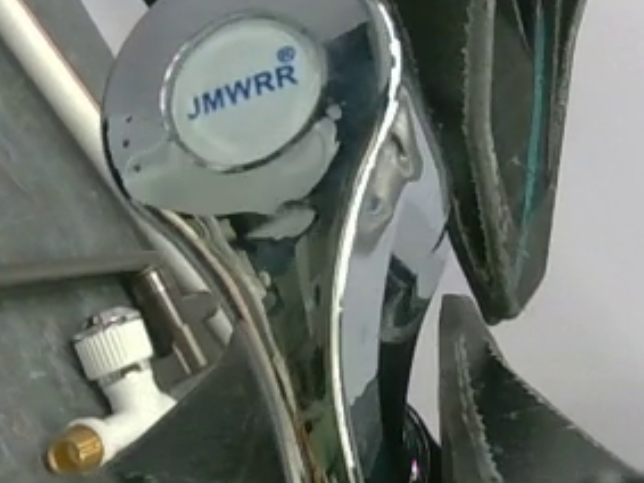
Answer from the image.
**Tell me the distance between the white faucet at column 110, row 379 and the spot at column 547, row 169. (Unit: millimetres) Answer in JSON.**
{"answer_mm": 401}

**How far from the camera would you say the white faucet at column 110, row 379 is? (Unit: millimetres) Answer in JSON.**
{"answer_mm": 489}

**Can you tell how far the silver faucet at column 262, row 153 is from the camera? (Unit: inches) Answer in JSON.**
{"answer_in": 3.2}

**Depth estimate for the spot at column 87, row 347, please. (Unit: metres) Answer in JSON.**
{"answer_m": 0.487}

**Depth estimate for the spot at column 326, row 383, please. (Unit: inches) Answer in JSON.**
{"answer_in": 3.3}

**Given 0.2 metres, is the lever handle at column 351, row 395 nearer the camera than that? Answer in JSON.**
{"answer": true}

